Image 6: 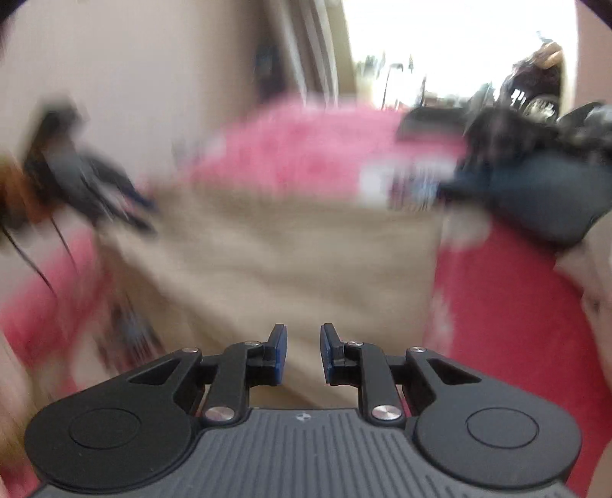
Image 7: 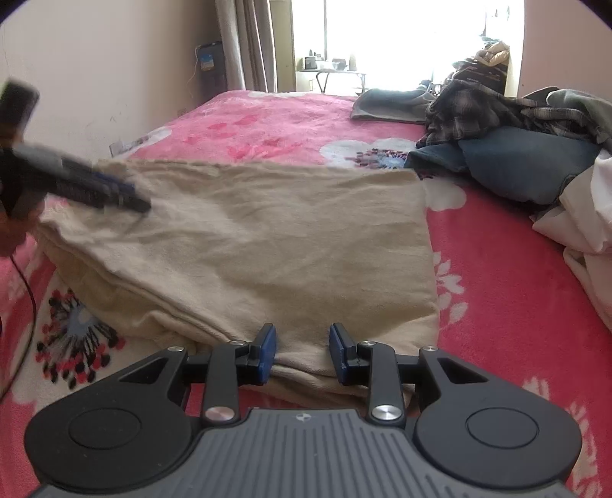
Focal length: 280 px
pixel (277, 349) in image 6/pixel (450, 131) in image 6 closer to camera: pixel (277, 349) in image 6
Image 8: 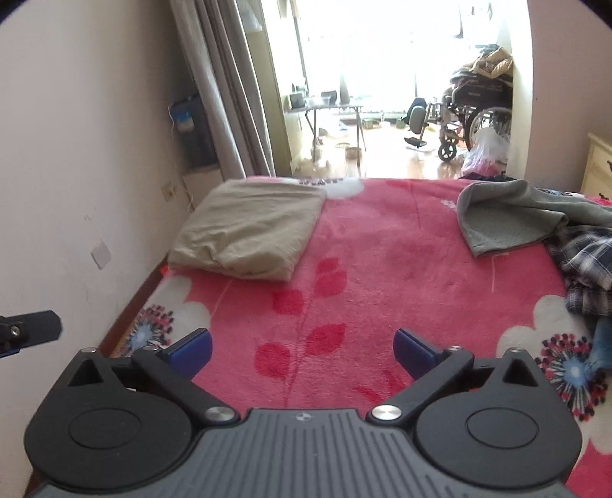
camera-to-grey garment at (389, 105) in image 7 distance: 23 inches
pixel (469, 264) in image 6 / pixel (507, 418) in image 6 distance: 10 inches
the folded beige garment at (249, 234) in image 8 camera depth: 17 inches
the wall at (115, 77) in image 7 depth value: 37 inches
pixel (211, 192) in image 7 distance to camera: 12 inches
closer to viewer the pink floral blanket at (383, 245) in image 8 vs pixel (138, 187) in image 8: the pink floral blanket at (383, 245) in image 8
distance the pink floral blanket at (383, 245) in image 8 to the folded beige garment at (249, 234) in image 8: 8 inches
